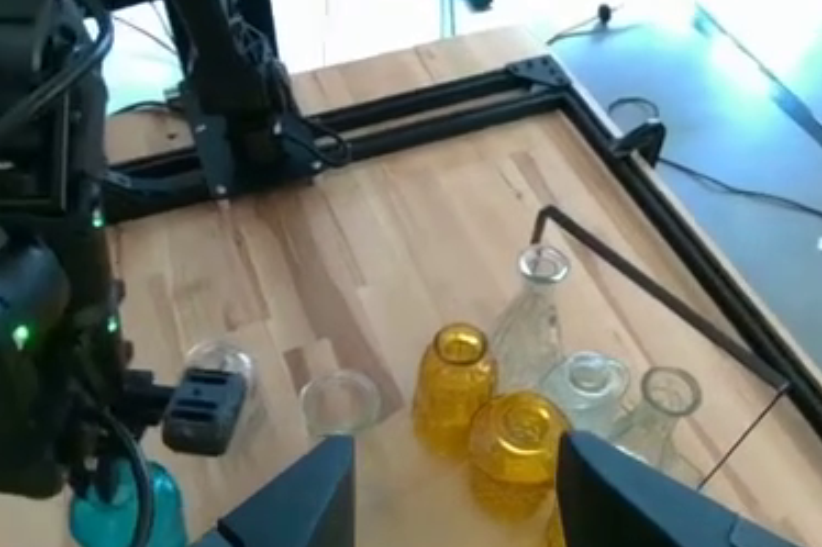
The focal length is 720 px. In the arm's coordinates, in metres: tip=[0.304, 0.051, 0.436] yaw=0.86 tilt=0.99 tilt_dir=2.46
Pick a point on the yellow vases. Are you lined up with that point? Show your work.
Yellow vases: pixel (486, 420)
Spot straight below the gripper: below the picture
Error right in the picture ≈ 0.035 m
Error up in the picture ≈ 0.187 m
Picture right, in the arm's axes = (cos(yaw), sin(yaw)) = (cos(0.86), sin(0.86)) = (0.652, 0.758)
Picture up, in the arm's axes = (-sin(yaw), cos(yaw)) = (-0.758, 0.652)
Move = error right · picture right + error up · picture up = 0.035 · (0.652, 0.758) + 0.187 · (-0.758, 0.652) = (-0.119, 0.148) m
Goal = tip + move = (0.304, 0.051) + (-0.119, 0.148) = (0.185, 0.199) m
Distance to move = √((-0.119)² + 0.148²) = 0.190 m
Lined up (within 0.02 m)? 0.190 ≥ 0.02, so no
